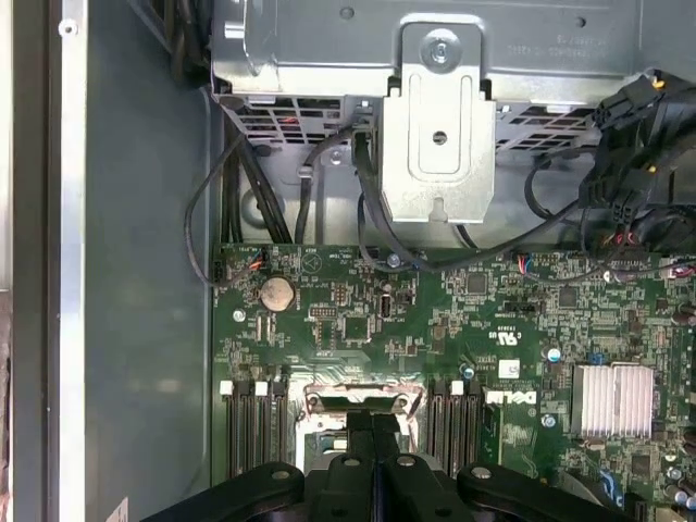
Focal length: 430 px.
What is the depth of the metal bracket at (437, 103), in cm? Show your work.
Physical span ~ 8.4 cm
Endpoints: (437, 24), (437, 220)
Apparent span = 220 - 24 = 196 px
Depth = focal length * physical span / apparent span = 430 * 8.4 / 196 = 18.4 cm
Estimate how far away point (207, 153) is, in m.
0.255
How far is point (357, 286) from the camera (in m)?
0.269
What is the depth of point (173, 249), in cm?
20.8
